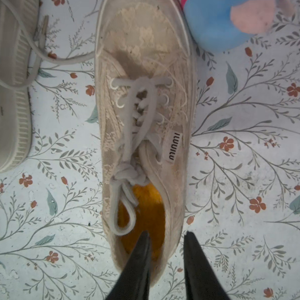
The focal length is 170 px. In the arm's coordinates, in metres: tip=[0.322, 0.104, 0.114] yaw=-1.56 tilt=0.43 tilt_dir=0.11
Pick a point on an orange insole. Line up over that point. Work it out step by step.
Orange insole: at (144, 216)
Spot straight below the gripper: (169, 217)
Offset right in the picture ≈ -0.021 m
Offset up in the picture ≈ -0.004 m
Picture right, in the arm's axes = (cos(yaw), sin(yaw)) = (cos(-1.56), sin(-1.56)) = (0.011, -1.000)
Picture up, in the arm's axes = (-sin(yaw), cos(yaw)) = (1.000, 0.011)
Move = offset right × picture right + offset up × picture up = -0.021 × (0.011, -1.000) + (-0.004) × (1.000, 0.011) = (-0.004, 0.021) m
Goal = tip + move = (0.322, 0.104) + (-0.004, 0.021) = (0.318, 0.125) m
Length of the move = √((-0.004)² + 0.021²) = 0.021 m
Lined up before the move (within 0.02 m)? 0.021 ≥ 0.02, so no
